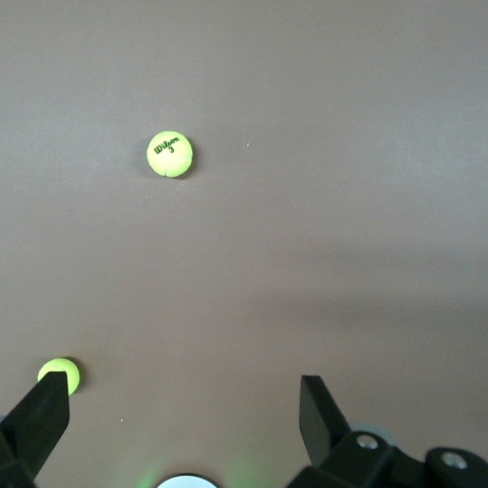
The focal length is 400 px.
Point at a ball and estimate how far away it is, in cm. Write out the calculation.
Position in the image: (169, 149)
Endpoints: (153, 138), (186, 170)
Size in pixels = sqrt((186 - 153)^2 + (170 - 138)^2) = 46 px
Real size: about 6.7 cm
Distance from the camera = focal length * real size / size in pixels = 400 * 6.7 / 46 = 58.3 cm
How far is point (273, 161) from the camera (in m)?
0.63
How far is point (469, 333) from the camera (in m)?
0.66
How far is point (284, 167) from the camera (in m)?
0.63
